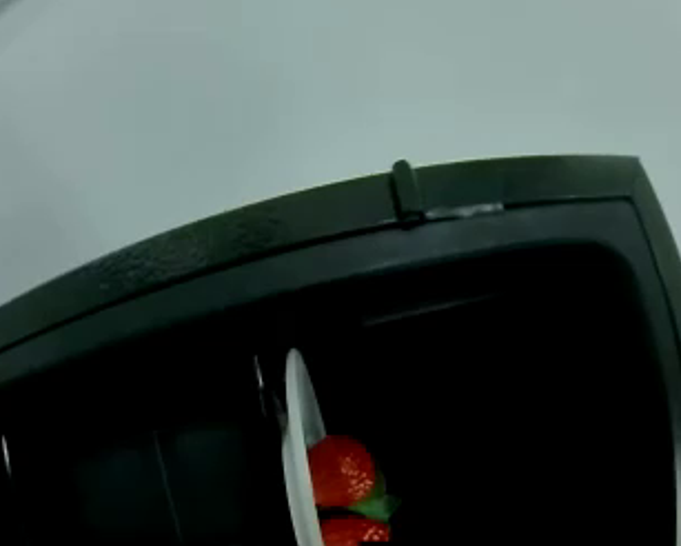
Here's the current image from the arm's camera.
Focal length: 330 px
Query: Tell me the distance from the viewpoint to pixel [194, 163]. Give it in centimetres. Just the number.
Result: 46.4
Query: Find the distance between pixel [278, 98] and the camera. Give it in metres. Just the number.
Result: 0.441
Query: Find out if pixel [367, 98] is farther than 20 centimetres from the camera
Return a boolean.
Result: true
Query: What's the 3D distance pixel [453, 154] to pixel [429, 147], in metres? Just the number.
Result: 0.045
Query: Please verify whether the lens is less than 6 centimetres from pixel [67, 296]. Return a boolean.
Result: false
